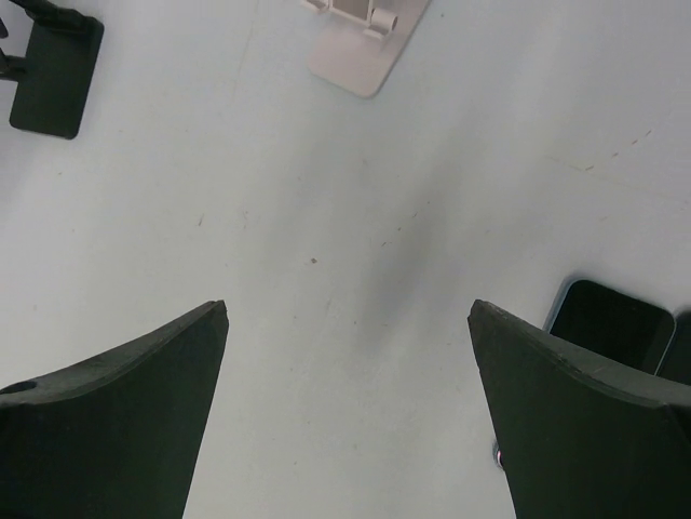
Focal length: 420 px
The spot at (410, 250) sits 12.6 inches from the camera.
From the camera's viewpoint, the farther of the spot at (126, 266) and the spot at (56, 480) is the spot at (126, 266).
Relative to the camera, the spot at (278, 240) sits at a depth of 13.4 inches.
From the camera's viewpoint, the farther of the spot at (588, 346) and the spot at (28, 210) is the spot at (28, 210).
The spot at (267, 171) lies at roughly 13.6 inches from the camera.
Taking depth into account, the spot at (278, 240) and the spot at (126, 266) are 5.5 inches apart.
